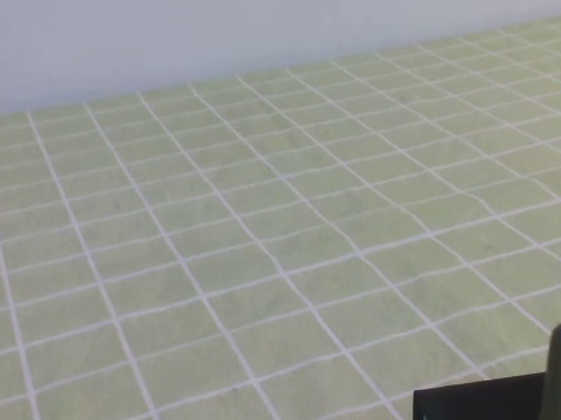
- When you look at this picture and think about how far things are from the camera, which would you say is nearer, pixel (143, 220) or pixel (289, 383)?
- Pixel (289, 383).
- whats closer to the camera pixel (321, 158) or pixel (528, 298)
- Pixel (528, 298).
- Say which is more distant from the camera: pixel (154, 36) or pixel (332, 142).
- Pixel (154, 36).
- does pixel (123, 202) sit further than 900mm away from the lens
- No.
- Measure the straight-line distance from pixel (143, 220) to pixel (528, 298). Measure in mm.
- 252mm.
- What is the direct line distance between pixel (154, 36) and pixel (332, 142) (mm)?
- 216mm.
